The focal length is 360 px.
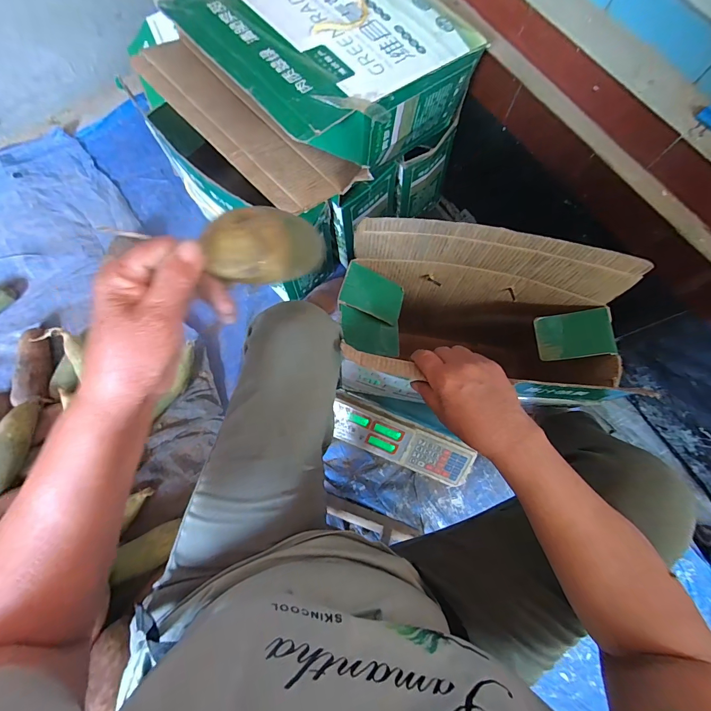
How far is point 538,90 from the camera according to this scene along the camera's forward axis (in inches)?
20.74

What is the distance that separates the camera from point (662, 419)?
75.0 centimetres

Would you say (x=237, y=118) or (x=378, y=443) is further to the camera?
(x=378, y=443)

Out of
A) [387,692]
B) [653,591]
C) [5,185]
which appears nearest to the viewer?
[387,692]

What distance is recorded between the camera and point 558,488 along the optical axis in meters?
0.321

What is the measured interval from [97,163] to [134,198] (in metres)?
0.127

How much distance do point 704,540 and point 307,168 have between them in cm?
104.3

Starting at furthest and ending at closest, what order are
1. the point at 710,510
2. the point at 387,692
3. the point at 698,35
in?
the point at 710,510
the point at 698,35
the point at 387,692

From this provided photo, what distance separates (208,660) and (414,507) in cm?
60.2

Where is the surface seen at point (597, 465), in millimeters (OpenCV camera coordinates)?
(262, 118, 394)

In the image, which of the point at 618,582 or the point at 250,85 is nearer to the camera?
the point at 618,582

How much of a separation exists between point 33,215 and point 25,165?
5.65 inches

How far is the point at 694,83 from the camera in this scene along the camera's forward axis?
43.0 cm

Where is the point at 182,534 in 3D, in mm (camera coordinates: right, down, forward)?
(-189, 195, 398)

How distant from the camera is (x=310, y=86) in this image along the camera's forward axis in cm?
40.2

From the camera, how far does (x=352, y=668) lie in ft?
0.746

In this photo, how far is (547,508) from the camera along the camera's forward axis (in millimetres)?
321

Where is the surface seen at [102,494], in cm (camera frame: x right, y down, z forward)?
(-16.9, 9.2, 24.3)

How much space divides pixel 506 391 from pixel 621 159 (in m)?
0.388

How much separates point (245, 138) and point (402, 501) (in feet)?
2.301

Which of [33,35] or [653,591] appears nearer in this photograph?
[653,591]

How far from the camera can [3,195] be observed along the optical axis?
0.877 meters

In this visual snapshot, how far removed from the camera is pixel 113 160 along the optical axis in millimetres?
912
